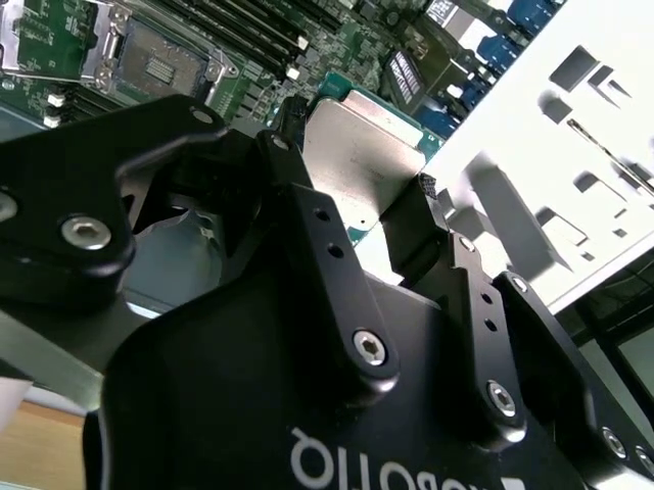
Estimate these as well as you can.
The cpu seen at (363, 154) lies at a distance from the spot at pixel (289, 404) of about 110 millimeters.
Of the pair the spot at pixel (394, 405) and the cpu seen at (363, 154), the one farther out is the cpu seen at (363, 154).
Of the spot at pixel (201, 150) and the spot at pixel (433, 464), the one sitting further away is the spot at pixel (201, 150).
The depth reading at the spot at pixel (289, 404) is 63 millimeters.
